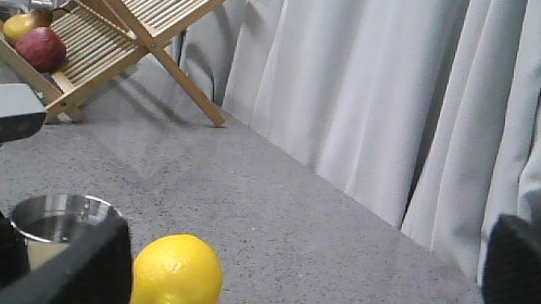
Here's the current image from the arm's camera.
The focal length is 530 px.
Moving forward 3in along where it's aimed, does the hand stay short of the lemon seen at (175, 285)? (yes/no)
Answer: yes
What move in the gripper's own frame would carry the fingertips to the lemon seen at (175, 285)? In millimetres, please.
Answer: 91 to the left, 159 down, 189 forward
